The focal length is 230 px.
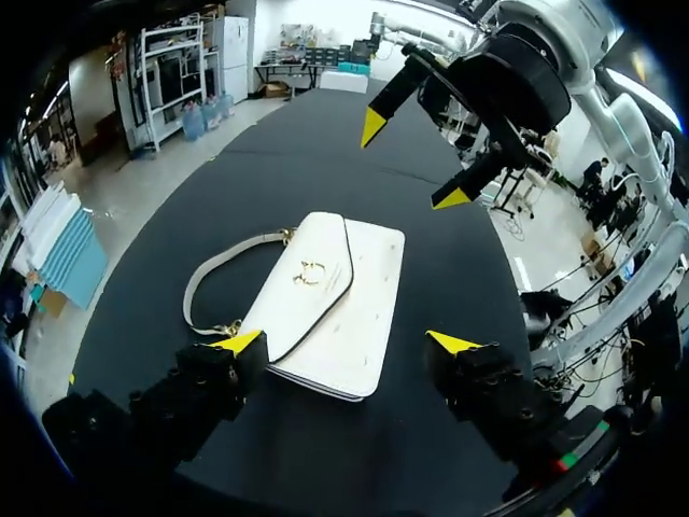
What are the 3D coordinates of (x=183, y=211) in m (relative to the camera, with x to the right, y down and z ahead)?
(-0.301, -0.083, 0.344)

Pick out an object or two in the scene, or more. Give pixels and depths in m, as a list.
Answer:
- small gold metal fitting [310, 274]: 0.229 m
- pale curved shoulder strap [191, 290]: 0.250 m

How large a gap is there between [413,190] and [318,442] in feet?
1.553

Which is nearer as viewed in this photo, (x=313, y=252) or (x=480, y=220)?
(x=313, y=252)

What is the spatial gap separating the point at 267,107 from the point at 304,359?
4.728 meters

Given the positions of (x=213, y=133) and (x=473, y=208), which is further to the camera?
(x=213, y=133)

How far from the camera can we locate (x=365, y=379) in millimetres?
168

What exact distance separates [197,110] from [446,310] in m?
3.654

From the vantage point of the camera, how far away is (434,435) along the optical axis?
180mm

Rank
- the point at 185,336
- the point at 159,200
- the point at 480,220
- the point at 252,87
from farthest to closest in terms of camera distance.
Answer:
the point at 252,87 → the point at 159,200 → the point at 480,220 → the point at 185,336

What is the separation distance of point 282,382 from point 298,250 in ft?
0.481

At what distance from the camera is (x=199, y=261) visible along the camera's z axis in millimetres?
284

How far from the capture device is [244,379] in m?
0.079

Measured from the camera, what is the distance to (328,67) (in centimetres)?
374.6

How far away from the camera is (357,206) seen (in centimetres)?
40.0

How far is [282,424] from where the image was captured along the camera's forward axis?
0.580 ft

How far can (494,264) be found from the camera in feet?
1.165

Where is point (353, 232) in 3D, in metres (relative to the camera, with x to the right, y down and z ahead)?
(0.011, -0.029, 0.275)
